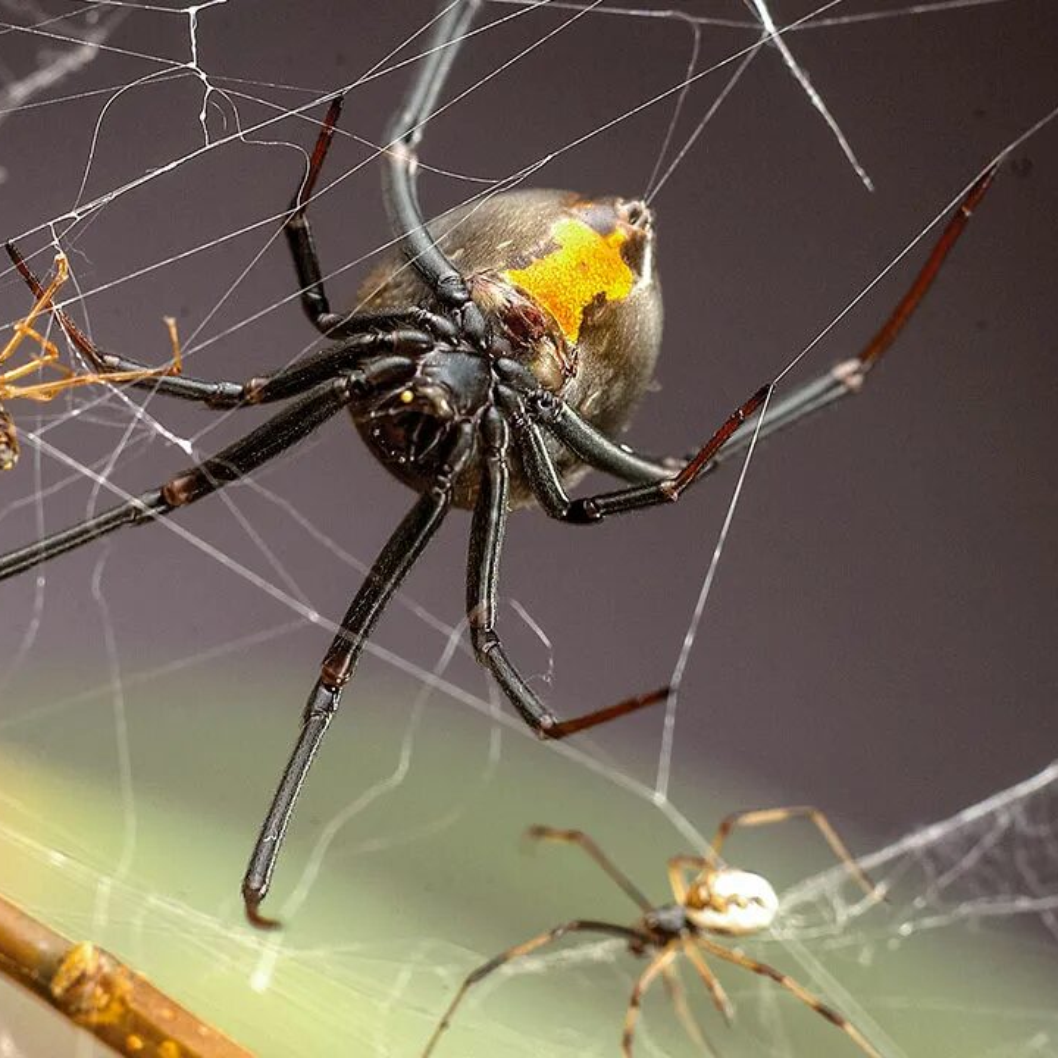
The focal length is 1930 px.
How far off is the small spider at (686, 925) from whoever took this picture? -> Around 6.1 centimeters.
